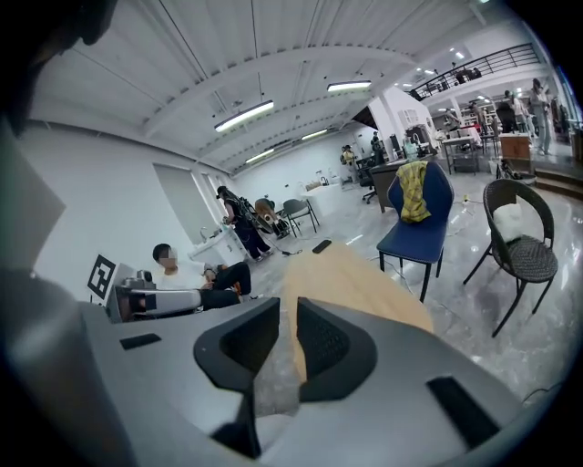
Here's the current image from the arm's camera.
(1) Calculate the distance from the table at 346,273 to the spot at pixel 233,240. Measure in cm.
Solution: 216
(2) Find the distance between the spot at pixel 232,155 and the camera. Measure in cm.
Solution: 413
(3) How far off is the spot at pixel 242,133 from the spot at pixel 342,150 (cm)?
Solution: 361
(4) How far is it from the spot at pixel 356,186 over to the spot at pixel 194,257 (cm)?
Solution: 486
(5) Measure the spot at pixel 232,155 to the spot at pixel 333,108, straight line. Measure in cm.
Solution: 365
